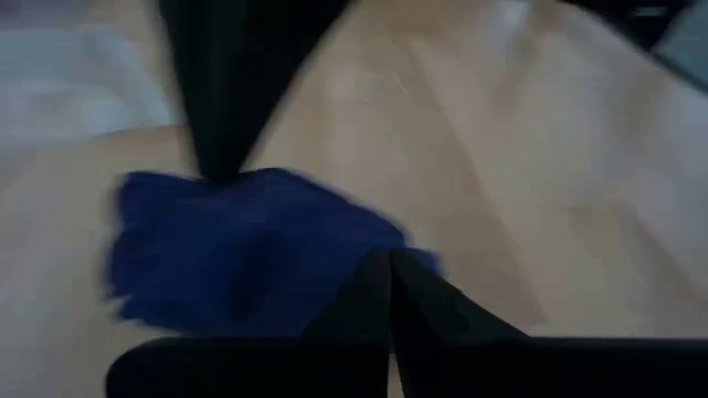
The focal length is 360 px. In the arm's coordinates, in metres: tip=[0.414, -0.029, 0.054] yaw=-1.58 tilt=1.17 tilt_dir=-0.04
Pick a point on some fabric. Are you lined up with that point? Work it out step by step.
Fabric: pixel (237, 254)
Going straight down, the gripper lands at: (372, 342)
Gap right in the image ≈ -0.046 m
Gap up in the image ≈ 0.001 m
Image right, in the arm's axes = (cos(yaw), sin(yaw)) = (cos(-1.58), sin(-1.58)) = (-0.009, -1.000)
Image up, in the arm's axes = (-sin(yaw), cos(yaw)) = (1.000, -0.009)
Move = gap right × image right + gap up × image up = -0.046 × (-0.009, -1.000) + 0.001 × (1.000, -0.009) = (0.001, 0.046) m
New position = tip + move = (0.414, -0.029) + (0.001, 0.046) = (0.415, 0.017) m
Length of the move = √(0.001² + 0.046²) = 0.046 m
Lined up (within 0.02 m)? 0.046 ≥ 0.02, so no
